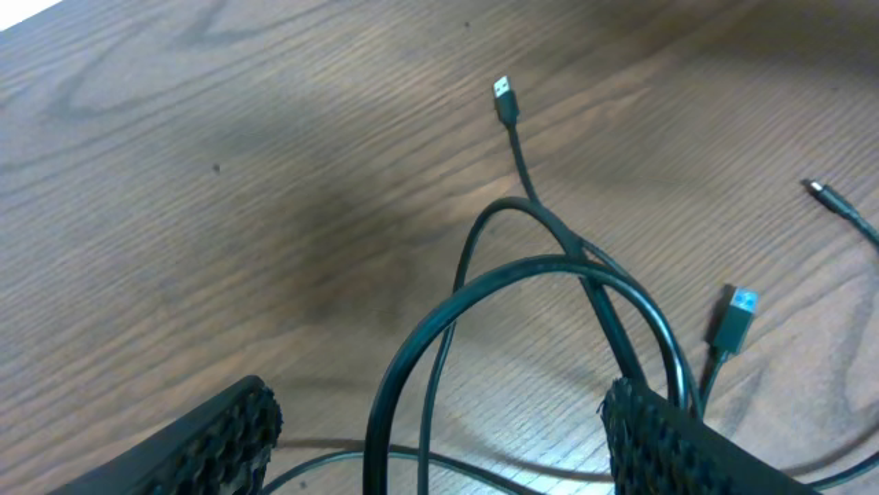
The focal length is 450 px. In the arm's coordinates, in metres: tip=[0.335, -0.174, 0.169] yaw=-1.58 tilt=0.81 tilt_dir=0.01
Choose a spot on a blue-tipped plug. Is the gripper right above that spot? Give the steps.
Blue-tipped plug: at (736, 316)
Going straight down, the gripper lands at: (446, 409)
Offset right in the picture ≈ 0.173 m
Offset up in the picture ≈ 0.053 m
Picture right, in the arm's axes = (cos(yaw), sin(yaw)) = (cos(-1.58), sin(-1.58)) = (-0.009, -1.000)
Picture up, in the arm's axes = (-sin(yaw), cos(yaw)) = (1.000, -0.009)
Move = offset right × picture right + offset up × picture up = 0.173 × (-0.009, -1.000) + 0.053 × (1.000, -0.009) = (0.051, -0.173) m
Target = tip + move = (0.335, -0.174) + (0.051, -0.173) = (0.386, -0.347) m
Distance to move = √(0.051² + (-0.173)²) = 0.180 m
Lined up (within 0.02 m)? 0.180 ≥ 0.02, so no
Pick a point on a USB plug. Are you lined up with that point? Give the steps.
USB plug: at (507, 95)
Going straight down, the gripper lands at: (446, 409)
Offset right in the picture ≈ 0.042 m
Offset up in the picture ≈ 0.207 m
Picture right, in the arm's axes = (cos(yaw), sin(yaw)) = (cos(-1.58), sin(-1.58)) = (-0.009, -1.000)
Picture up, in the arm's axes = (-sin(yaw), cos(yaw)) = (1.000, -0.009)
Move = offset right × picture right + offset up × picture up = 0.042 × (-0.009, -1.000) + 0.207 × (1.000, -0.009) = (0.207, -0.044) m
Target = tip + move = (0.335, -0.174) + (0.207, -0.044) = (0.542, -0.218) m
Distance to move = √(0.207² + (-0.044)²) = 0.212 m
Lined up (within 0.02 m)? 0.212 ≥ 0.02, so no
